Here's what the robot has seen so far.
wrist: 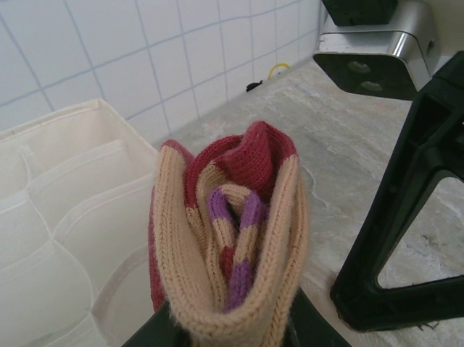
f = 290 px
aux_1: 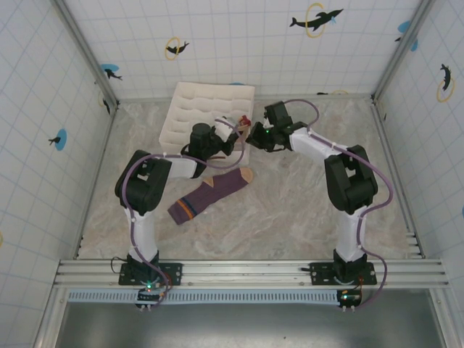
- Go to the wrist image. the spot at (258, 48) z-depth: 20.6 in
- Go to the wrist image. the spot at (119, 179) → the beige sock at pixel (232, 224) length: 8.9 in
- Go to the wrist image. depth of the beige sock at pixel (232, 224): 3.0 in
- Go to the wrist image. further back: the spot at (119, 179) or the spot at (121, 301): the spot at (119, 179)
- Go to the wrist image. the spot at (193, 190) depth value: 3.3 in
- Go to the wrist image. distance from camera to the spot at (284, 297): 2.5 in
